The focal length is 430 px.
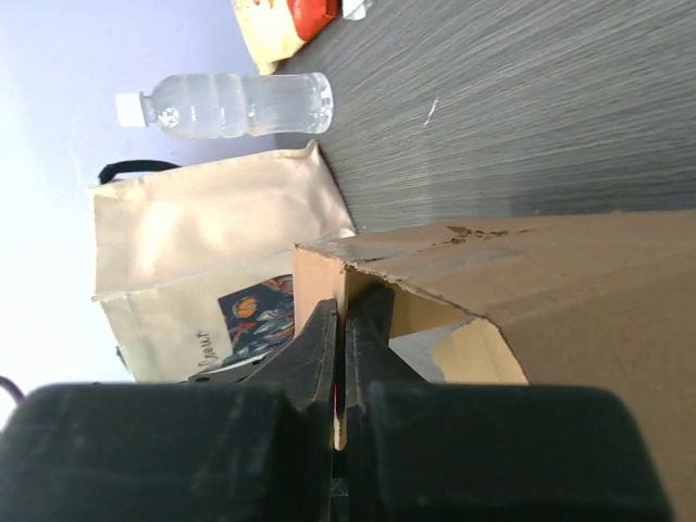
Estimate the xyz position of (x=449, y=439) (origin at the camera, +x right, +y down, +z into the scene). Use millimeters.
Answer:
(8, 14, 32)

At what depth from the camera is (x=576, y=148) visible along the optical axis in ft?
0.674

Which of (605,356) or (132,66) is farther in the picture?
(132,66)

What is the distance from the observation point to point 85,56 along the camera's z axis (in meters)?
0.615

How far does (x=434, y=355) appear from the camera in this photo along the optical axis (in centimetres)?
34.2

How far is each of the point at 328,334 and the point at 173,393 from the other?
77 mm

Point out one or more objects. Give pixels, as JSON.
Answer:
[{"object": "thin cardboard wall", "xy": [566, 283]}]

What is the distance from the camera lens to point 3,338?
61.7 cm

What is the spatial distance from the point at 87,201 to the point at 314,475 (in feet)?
2.328

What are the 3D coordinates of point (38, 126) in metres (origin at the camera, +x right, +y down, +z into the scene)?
(-0.446, -0.192, 0.604)

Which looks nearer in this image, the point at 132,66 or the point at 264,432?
the point at 264,432

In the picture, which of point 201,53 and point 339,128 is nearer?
point 339,128

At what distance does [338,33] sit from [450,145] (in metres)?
0.201

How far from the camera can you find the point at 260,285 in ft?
1.535

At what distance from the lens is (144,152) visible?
66.3 cm

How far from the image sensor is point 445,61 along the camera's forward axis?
0.280 metres

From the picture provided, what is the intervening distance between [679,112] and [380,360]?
16.1 cm

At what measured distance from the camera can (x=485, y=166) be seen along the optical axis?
264 millimetres
